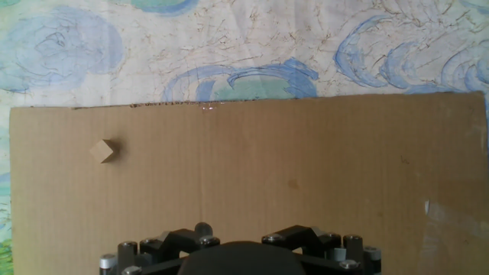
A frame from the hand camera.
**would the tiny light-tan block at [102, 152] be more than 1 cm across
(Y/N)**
Y

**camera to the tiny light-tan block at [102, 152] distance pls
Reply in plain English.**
In this image, the depth of the tiny light-tan block at [102, 152] is roughly 400 mm.

